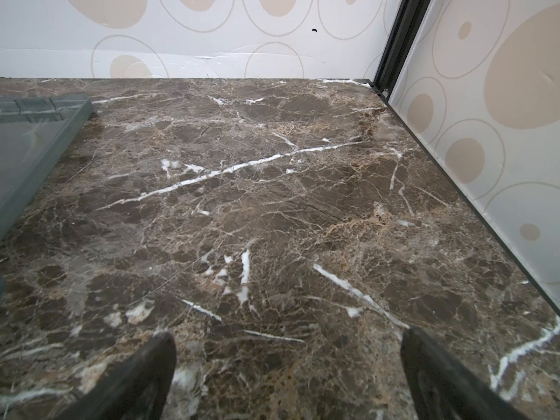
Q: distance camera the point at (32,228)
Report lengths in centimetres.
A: 18.9 cm
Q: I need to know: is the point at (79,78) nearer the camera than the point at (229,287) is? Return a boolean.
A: False
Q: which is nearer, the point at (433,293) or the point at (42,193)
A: The point at (433,293)
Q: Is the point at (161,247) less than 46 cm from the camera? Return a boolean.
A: True
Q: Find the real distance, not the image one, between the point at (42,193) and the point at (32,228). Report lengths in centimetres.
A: 3.5 cm
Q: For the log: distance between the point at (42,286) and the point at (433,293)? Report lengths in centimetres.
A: 27.7 cm
